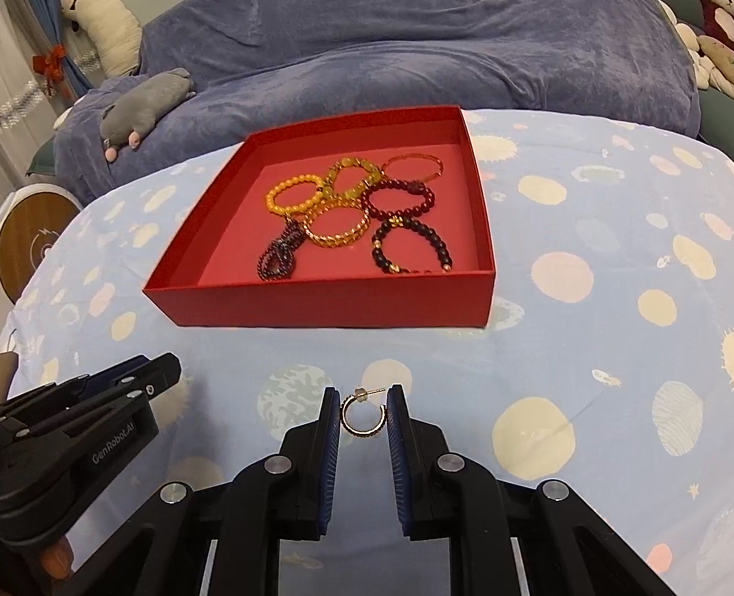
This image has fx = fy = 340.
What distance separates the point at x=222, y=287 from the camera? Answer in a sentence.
The range from the camera to the point at x=222, y=287 is 199 mm.

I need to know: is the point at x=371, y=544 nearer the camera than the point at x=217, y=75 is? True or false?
true

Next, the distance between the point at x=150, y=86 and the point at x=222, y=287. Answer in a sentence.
Measured in 3D, the distance from the point at x=150, y=86 to the point at x=222, y=287 is 1270 mm.

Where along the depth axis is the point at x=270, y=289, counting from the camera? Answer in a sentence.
Relative to the camera, the point at x=270, y=289 sits at a depth of 196 mm.

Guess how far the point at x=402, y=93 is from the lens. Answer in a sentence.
The distance between the lens and the point at x=402, y=93 is 736 mm.

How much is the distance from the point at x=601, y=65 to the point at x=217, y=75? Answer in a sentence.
Measured in 3D, the distance from the point at x=601, y=65 to the point at x=217, y=75 is 1395 mm.

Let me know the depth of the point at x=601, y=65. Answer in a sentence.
The distance between the lens and the point at x=601, y=65 is 624 mm.

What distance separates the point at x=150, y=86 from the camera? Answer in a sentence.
In this image, the depth of the point at x=150, y=86 is roughly 901 mm.

